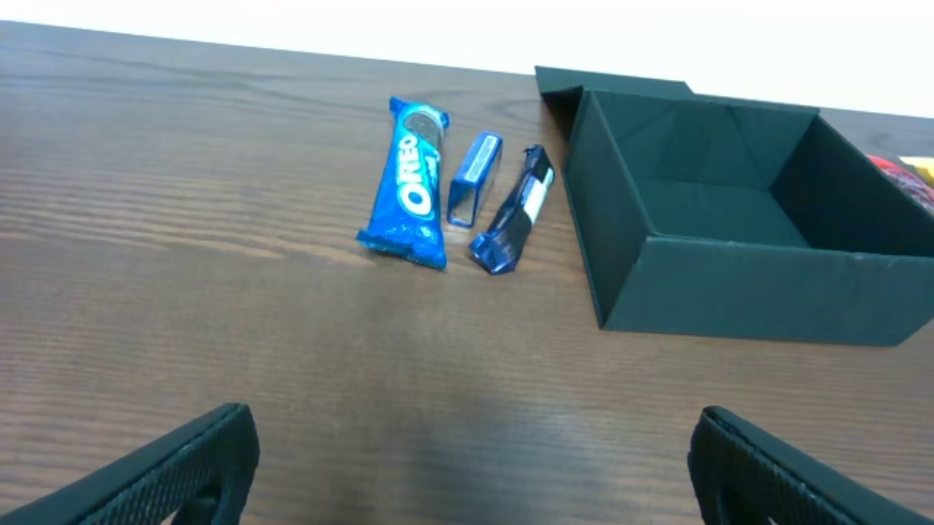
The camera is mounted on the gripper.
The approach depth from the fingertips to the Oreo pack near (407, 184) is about 246 millimetres.
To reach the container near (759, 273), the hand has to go right.
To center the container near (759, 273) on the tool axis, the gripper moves 159 millimetres to the right and 46 millimetres down.
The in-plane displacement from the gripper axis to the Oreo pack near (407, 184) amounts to 43 millimetres to the left and 22 millimetres down.
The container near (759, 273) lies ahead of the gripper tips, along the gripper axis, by 159 millimetres.
